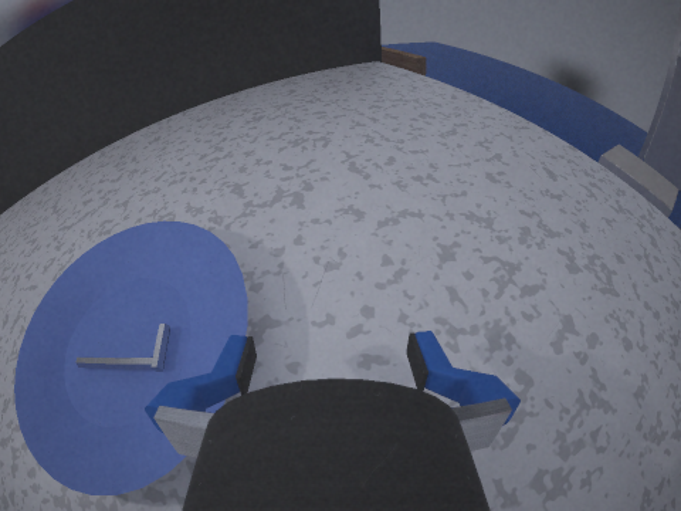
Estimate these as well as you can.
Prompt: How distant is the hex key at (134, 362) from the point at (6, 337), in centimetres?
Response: 20.0cm

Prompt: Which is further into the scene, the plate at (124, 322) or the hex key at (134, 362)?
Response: the plate

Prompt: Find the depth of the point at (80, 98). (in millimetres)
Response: 333mm

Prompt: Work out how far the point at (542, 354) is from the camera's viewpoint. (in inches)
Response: 5.5in

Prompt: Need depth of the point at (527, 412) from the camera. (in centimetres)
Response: 12.0cm

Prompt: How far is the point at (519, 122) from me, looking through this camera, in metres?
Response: 0.341m

